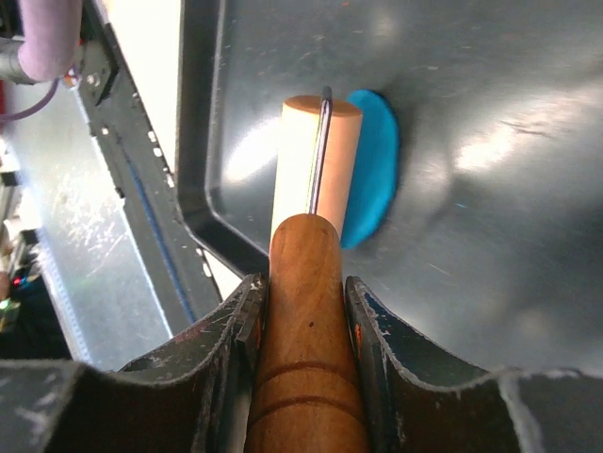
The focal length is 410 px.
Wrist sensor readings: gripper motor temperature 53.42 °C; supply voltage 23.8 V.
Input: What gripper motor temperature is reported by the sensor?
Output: 53.42 °C
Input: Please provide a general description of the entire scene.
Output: A dark gripper holds a brown wooden handle with a metal rod that extends towards a pale cylinder. The cylinder and a flat, rounded blue item are on a shiny, dark grey tray with a raised edge. Part of a metal frame and some blurred clutter are visible on the left.
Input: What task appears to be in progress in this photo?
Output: Flattening blue dough with a roller.
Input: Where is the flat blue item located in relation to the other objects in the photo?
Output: The flat blue item is on the dark metallic surface, next to and partly hidden by the pale cylinder.
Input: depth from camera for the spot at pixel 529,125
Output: 17.3 cm.
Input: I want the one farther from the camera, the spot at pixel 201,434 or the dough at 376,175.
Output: the dough at 376,175
